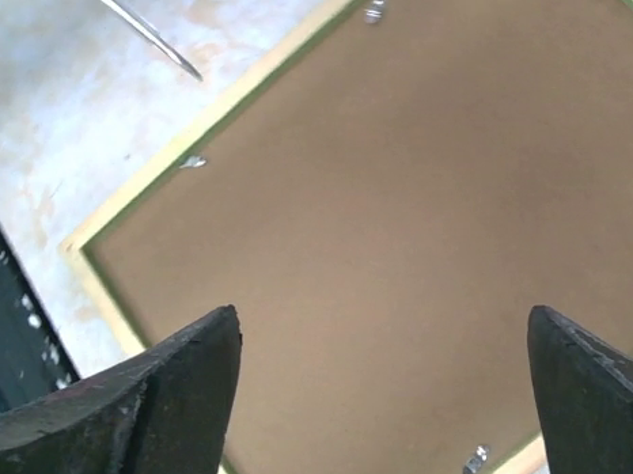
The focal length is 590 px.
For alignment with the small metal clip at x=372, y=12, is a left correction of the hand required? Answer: Yep.
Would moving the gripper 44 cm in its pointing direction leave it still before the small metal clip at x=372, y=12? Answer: Nope.
